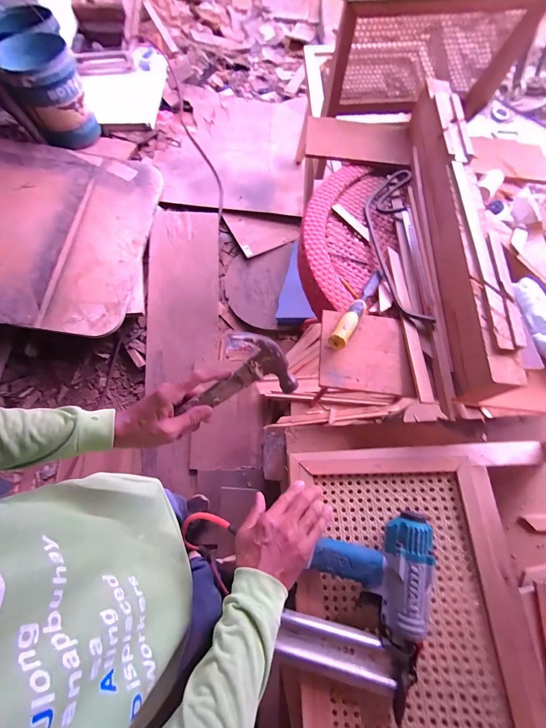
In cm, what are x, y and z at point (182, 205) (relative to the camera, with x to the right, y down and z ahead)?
(-42.0, -72.8, 140.3)

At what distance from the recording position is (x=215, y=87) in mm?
1974

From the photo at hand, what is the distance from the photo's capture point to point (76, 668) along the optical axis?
0.24 metres

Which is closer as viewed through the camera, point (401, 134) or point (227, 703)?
point (227, 703)

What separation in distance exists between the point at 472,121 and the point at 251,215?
35.70 inches

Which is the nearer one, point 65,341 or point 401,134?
point 401,134

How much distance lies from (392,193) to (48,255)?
4.210ft

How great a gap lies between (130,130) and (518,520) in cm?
210.1

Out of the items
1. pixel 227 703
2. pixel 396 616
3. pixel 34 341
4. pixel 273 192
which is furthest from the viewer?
pixel 273 192

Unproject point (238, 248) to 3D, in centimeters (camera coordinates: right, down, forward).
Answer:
(-16.9, -55.6, 147.4)

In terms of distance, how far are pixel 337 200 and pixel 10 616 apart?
83.3cm

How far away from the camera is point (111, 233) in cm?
131.3

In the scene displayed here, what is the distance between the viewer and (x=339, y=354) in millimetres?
547

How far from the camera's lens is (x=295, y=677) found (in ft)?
1.44

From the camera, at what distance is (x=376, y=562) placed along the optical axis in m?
0.44

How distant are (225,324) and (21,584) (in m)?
1.20

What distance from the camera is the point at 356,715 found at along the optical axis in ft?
1.38

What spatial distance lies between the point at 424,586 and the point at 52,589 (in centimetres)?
42.8

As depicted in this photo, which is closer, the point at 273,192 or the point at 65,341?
the point at 65,341

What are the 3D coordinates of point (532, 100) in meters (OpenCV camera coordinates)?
(1.427, -1.452, 1.724)

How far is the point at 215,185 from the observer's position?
1.50 meters

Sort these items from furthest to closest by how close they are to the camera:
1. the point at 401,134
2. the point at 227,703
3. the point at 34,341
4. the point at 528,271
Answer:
the point at 34,341 > the point at 401,134 > the point at 528,271 > the point at 227,703

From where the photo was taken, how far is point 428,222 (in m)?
0.62
